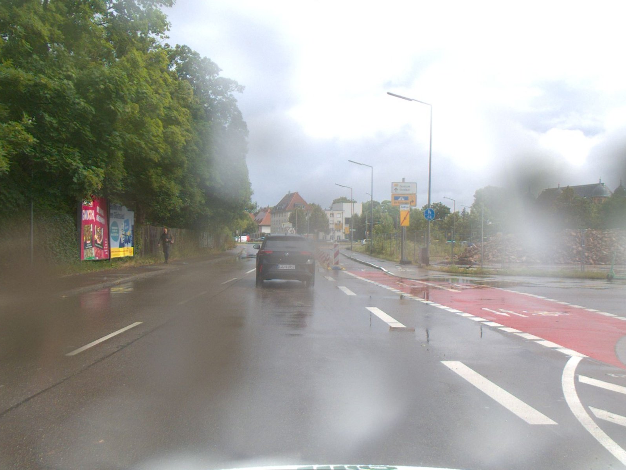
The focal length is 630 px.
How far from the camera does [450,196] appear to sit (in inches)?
1551

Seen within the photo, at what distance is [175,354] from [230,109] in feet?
136

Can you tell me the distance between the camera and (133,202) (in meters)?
32.0

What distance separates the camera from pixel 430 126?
109 ft

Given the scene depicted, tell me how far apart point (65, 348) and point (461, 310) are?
7986 millimetres

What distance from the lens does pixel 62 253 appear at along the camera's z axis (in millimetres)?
22626

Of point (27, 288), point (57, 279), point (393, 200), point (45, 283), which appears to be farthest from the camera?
point (393, 200)

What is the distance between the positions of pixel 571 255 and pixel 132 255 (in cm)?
2880

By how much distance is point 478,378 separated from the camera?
6.82 metres

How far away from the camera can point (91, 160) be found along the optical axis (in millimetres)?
17602

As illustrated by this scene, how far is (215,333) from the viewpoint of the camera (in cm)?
966

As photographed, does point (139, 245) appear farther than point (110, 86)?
Yes

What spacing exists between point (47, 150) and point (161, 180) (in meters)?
11.5

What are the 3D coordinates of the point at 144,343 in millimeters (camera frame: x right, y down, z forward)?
(-2317, 1425, 8707)

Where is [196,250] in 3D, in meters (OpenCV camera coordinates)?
(-9.38, 1.20, 51.18)

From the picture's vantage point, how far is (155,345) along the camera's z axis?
857 centimetres

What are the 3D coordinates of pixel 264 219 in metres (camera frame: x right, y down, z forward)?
(-1.36, -0.43, 17.84)

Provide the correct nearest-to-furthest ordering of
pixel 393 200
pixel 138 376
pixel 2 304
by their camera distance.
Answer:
pixel 138 376
pixel 2 304
pixel 393 200

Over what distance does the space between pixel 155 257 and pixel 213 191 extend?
15169 mm

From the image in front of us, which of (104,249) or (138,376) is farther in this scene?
(104,249)

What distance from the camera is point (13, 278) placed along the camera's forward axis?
17.8m

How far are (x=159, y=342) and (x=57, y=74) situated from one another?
33.3 ft

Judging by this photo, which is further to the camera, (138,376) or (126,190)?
(126,190)
